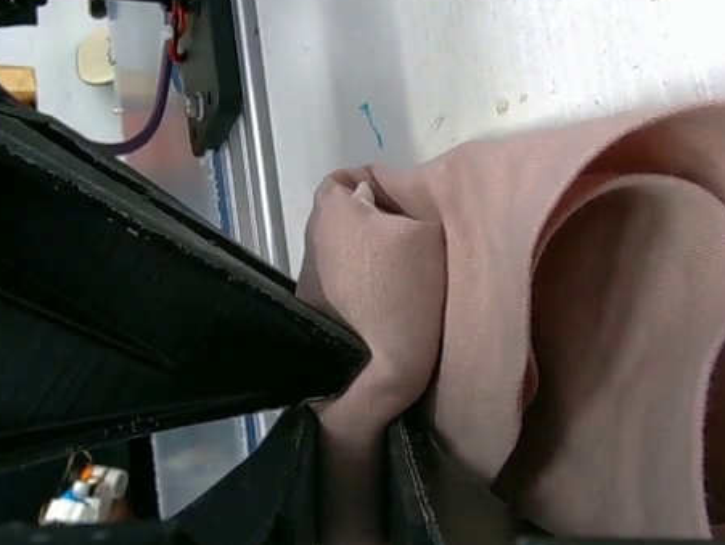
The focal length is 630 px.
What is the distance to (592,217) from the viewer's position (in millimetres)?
87

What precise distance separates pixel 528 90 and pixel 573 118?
0.012 metres

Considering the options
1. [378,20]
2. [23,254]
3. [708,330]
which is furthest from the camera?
[378,20]

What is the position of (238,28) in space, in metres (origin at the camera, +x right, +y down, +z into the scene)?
(-0.050, -0.098, 0.254)

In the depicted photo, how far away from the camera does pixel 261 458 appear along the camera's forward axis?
0.102 meters

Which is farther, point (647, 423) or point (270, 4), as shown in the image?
point (270, 4)

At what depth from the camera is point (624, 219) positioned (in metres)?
0.083

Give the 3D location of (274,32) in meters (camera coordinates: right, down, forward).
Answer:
(-0.031, -0.085, 0.225)

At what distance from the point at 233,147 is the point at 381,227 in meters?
0.179

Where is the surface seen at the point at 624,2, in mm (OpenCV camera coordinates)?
(35, -36, 85)

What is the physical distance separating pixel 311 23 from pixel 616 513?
0.159 metres

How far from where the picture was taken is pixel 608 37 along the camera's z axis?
0.288 ft

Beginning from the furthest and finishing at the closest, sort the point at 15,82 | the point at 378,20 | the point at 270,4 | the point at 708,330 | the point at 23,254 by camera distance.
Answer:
the point at 15,82 → the point at 270,4 → the point at 378,20 → the point at 23,254 → the point at 708,330

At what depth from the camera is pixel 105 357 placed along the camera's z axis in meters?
0.113

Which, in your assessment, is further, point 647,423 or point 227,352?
point 227,352

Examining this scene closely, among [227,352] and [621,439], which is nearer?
[621,439]

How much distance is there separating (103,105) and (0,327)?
6.267 ft

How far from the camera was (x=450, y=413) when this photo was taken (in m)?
0.112

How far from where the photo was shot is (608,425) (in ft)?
0.289

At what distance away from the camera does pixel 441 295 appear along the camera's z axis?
0.119 m

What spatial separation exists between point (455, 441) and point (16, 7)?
0.254 metres

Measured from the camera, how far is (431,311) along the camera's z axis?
0.390 ft

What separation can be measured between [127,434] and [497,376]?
6.9 cm
